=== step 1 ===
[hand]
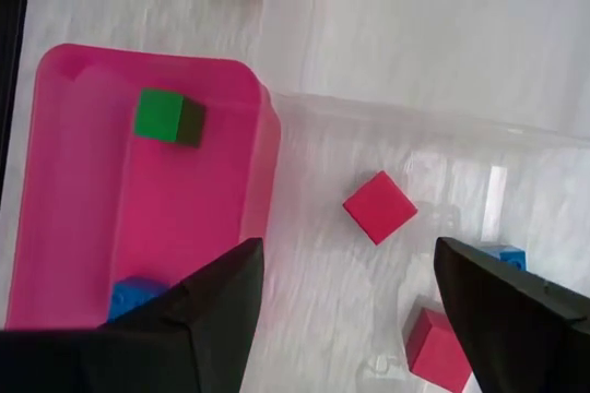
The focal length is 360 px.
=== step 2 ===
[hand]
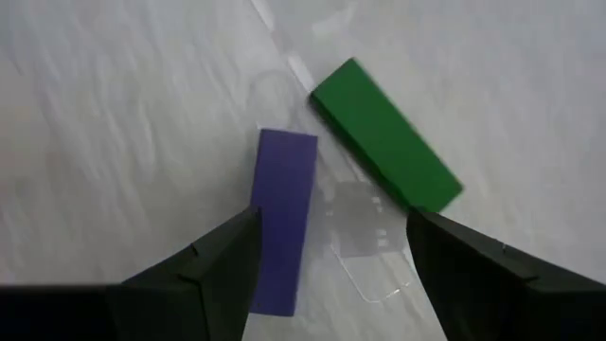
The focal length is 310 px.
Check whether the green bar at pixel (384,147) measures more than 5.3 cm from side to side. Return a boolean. False
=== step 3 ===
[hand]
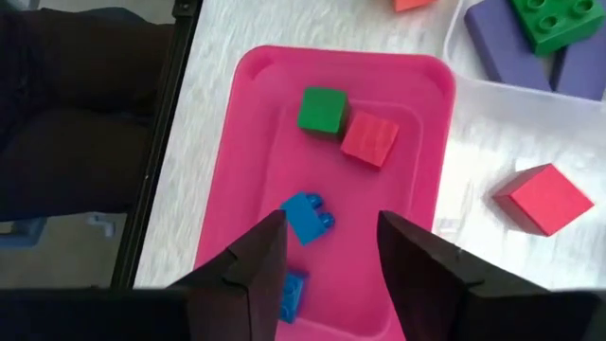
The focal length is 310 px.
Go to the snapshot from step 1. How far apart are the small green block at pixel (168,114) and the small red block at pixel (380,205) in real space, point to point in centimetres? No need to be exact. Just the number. 14
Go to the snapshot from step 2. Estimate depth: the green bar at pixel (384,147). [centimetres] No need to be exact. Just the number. 13
